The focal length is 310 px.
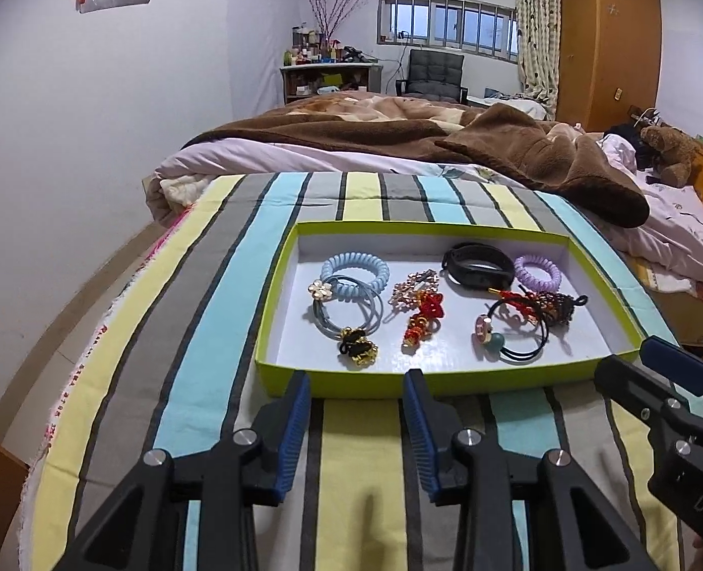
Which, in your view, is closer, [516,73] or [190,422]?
[190,422]

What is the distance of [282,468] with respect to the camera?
6.9 cm

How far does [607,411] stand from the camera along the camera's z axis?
5.95 inches

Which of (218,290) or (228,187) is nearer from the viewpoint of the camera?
(218,290)

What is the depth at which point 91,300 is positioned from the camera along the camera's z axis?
94.5 centimetres

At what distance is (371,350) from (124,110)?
143.2cm

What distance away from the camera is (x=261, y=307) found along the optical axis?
0.766 ft

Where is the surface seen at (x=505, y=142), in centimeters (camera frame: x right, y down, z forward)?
(38.2, -36.1, 64.7)

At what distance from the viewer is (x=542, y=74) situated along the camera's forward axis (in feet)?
5.480

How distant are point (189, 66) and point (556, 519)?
1.859m

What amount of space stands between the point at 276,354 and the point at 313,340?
0.026 m

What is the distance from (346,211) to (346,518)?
0.989 feet

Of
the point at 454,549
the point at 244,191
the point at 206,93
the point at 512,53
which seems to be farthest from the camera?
the point at 512,53

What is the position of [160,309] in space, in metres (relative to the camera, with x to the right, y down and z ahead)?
(-0.163, 0.019, 0.228)

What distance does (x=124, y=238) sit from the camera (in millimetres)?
1097

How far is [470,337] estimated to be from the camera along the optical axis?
0.207 metres

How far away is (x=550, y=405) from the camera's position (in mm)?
163
